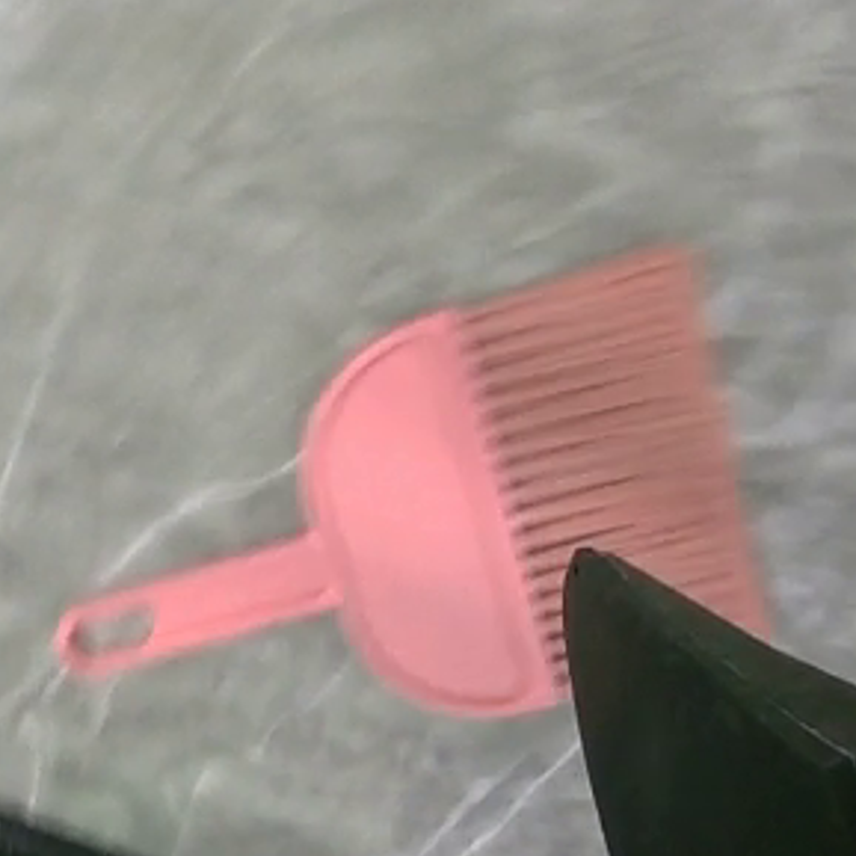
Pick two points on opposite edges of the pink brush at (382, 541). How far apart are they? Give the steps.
Physical span ≈ 19.8 cm
Opposite edges: (57, 638), (727, 440)
Apparent span = √((727 − 57)² + (638 − 440)²) = 699 px
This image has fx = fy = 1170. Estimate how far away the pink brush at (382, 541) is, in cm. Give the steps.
Depth = focal length × physical span ÷ apparent span = 1170 × 19.8 ÷ 699 = 33.1 cm
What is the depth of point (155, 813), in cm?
35.3
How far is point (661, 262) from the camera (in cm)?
30.9
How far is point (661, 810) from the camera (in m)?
0.113
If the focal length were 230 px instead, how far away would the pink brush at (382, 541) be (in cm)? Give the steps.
Depth = focal length × physical span ÷ apparent span = 230 × 19.8 ÷ 699 = 6.5 cm
